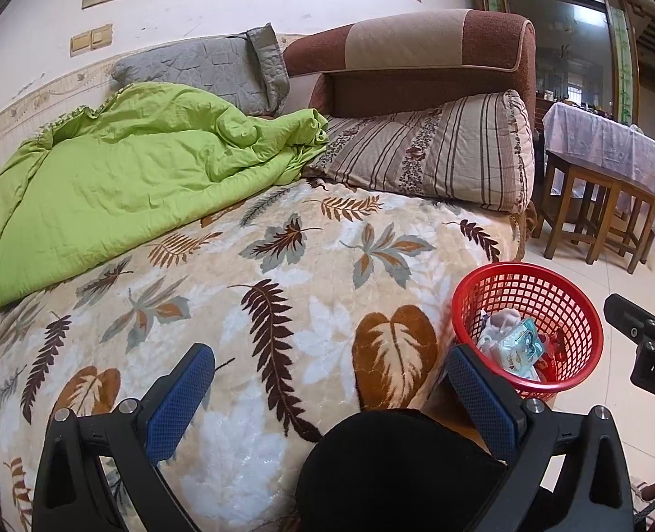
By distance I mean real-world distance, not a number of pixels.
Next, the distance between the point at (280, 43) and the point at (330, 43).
About 36.4 centimeters.
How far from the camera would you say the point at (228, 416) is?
About 21.3 centimeters.
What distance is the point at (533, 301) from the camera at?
About 32.9 centimeters.
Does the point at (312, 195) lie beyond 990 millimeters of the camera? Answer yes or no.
No.
